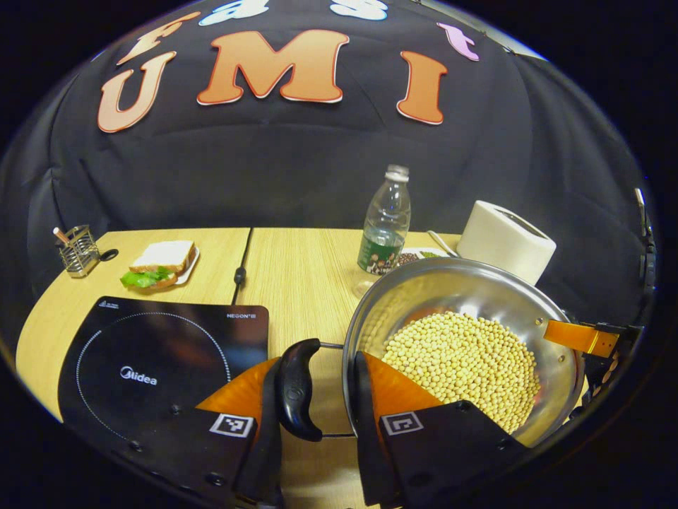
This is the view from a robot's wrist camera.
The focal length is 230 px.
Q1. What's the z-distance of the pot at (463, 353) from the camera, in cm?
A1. 18.1 cm

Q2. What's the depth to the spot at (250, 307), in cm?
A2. 23.7 cm

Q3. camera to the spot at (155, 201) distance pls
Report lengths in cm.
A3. 50.1 cm

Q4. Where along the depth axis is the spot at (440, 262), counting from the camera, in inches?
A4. 8.5 in

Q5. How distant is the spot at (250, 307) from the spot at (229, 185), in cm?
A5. 45.2 cm

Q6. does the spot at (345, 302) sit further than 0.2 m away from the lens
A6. yes

